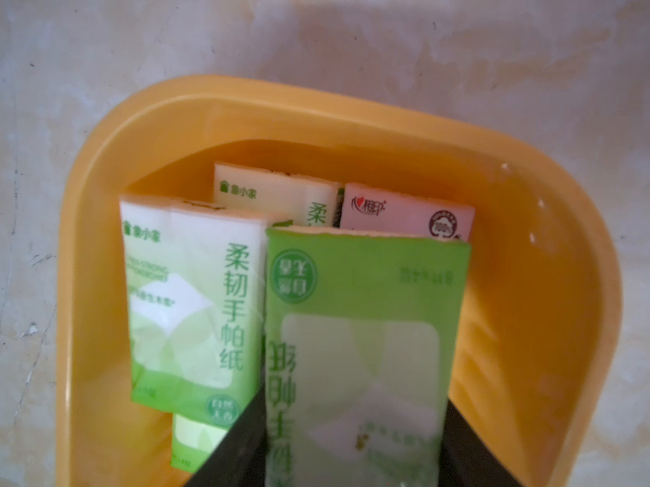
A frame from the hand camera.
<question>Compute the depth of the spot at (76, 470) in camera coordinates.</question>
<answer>0.105 m</answer>
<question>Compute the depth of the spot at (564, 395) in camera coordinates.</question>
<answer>0.079 m</answer>
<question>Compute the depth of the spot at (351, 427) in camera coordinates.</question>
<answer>0.065 m</answer>
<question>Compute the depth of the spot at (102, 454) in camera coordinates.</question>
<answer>0.113 m</answer>
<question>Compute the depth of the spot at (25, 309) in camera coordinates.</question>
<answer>0.181 m</answer>
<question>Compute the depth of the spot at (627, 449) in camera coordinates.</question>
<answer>0.139 m</answer>
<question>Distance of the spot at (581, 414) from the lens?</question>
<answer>0.075 m</answer>
